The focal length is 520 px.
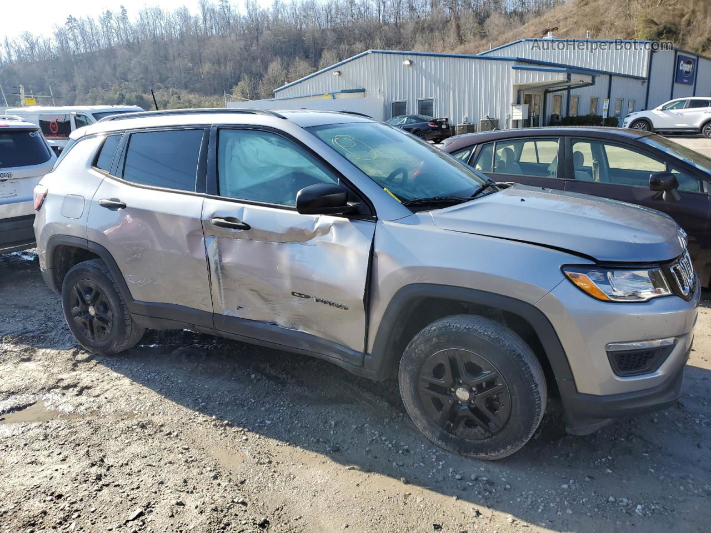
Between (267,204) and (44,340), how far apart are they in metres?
2.80

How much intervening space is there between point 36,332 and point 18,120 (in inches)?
157

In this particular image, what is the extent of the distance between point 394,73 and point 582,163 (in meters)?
28.3

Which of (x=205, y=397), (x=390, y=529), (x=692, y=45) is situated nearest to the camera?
(x=390, y=529)

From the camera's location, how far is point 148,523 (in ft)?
7.82

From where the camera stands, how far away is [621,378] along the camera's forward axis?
240cm

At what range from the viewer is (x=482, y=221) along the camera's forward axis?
8.55ft

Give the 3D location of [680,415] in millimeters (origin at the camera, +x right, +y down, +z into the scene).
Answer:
(1949, 891, 3129)

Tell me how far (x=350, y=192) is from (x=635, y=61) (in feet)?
136

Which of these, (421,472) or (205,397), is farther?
(205,397)

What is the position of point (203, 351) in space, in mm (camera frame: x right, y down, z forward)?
(-1223, 684, 4188)

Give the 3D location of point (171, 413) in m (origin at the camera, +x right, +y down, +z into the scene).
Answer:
(-1.17, 0.94, 3.31)

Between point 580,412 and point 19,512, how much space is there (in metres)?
2.70

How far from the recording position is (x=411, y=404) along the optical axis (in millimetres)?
2824

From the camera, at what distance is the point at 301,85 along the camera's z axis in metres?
37.1

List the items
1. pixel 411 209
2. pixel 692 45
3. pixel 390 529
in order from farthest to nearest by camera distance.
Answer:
pixel 692 45 > pixel 411 209 > pixel 390 529

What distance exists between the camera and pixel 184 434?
3.08m

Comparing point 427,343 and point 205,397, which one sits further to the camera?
point 205,397

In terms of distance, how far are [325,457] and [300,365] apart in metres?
1.08

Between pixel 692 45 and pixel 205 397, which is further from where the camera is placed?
pixel 692 45

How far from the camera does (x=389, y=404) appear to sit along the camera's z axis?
10.9 ft

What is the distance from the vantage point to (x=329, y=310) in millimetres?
2891

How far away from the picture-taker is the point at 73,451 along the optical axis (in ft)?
9.64
